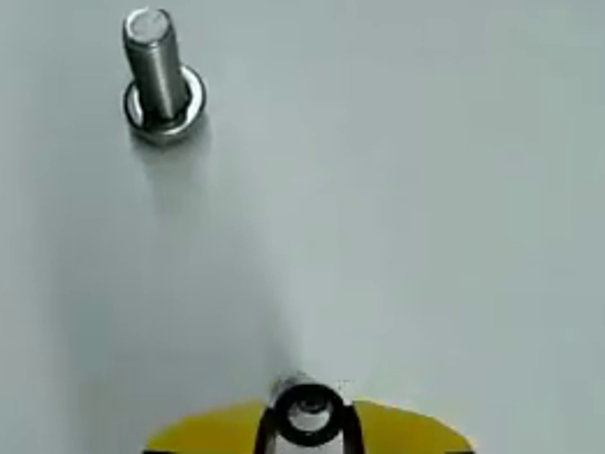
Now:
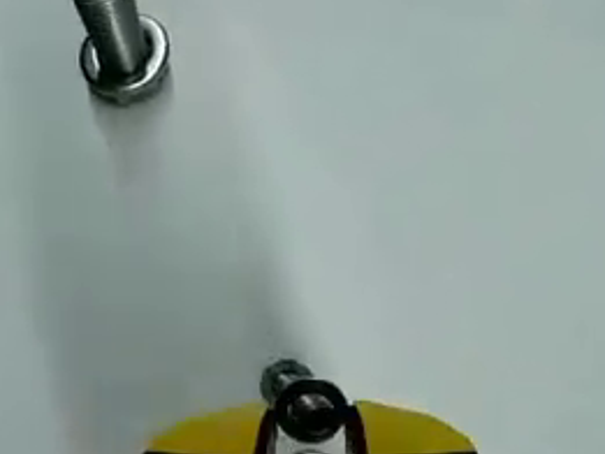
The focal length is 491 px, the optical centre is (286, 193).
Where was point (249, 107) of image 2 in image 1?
[277, 150]
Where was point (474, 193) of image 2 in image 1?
[482, 224]
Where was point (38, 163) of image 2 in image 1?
[80, 199]
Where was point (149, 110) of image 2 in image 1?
[187, 151]
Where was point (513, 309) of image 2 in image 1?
[521, 328]
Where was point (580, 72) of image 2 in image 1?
[577, 109]
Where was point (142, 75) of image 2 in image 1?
[182, 120]
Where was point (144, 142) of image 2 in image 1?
[182, 181]
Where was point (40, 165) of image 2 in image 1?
[83, 201]
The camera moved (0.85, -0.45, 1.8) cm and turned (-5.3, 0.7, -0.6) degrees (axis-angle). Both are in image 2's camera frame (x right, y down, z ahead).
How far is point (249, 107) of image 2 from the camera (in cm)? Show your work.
Match in image 1: (277, 150)
Lens distortion: small
With the camera's turn undone = (277, 150) rotated by (5.3, -0.7, 0.6) degrees = (272, 104)
Disparity in x = 272 - 249 = 23 px
Pixels from centre = 272 - 286 = -14 px
Depth = (focal length × move right - pixels from centre × move ahead) / disparity = (491 × 0.85 - (-14) × 1.8) / 23 = (417.35 - (-25.2)) / 23 = 442.55 / 23 = 19.2 cm
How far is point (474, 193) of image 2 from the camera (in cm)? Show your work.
Match in image 1: (482, 224)
Lens distortion: too large to triangulate
Depth by eye ≈ 19.2 cm
